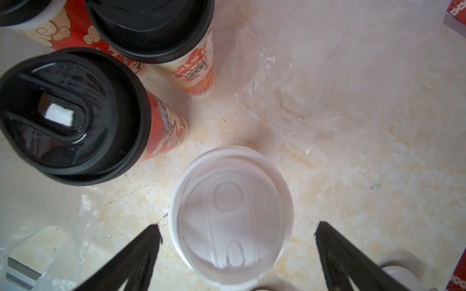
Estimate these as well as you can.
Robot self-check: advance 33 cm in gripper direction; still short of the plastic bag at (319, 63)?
no
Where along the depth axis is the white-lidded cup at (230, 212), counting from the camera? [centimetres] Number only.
10.5
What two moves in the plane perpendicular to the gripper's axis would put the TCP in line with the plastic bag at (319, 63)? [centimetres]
right 15.0; up 7.7
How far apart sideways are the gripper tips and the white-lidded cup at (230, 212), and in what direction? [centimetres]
left 0.3
